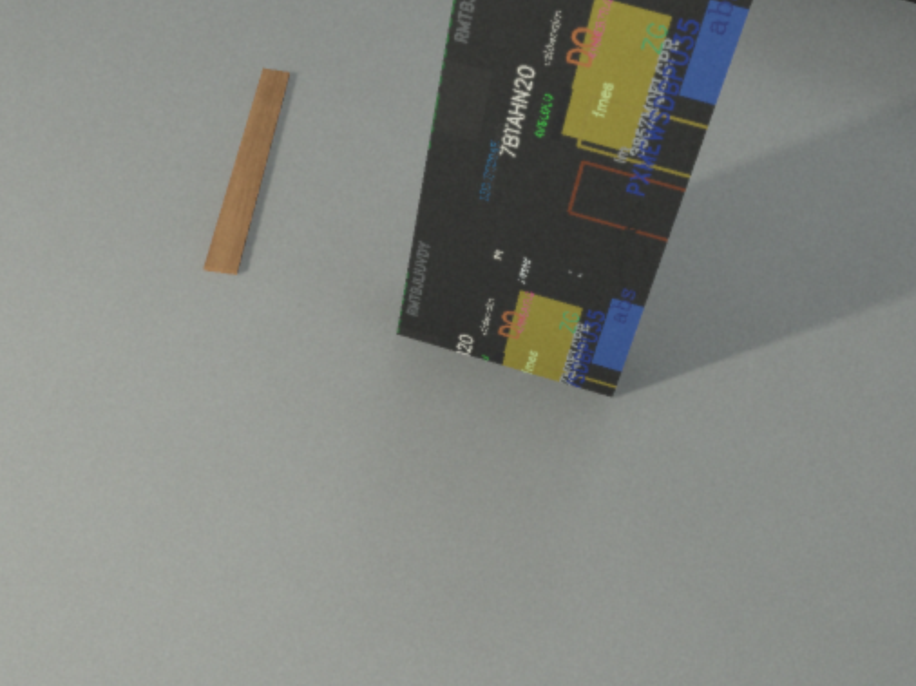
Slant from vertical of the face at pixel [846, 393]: 90°
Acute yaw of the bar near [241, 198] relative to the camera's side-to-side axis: 88°
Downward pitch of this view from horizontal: 44°
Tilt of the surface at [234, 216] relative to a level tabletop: 0°
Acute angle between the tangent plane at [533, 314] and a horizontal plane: 90°
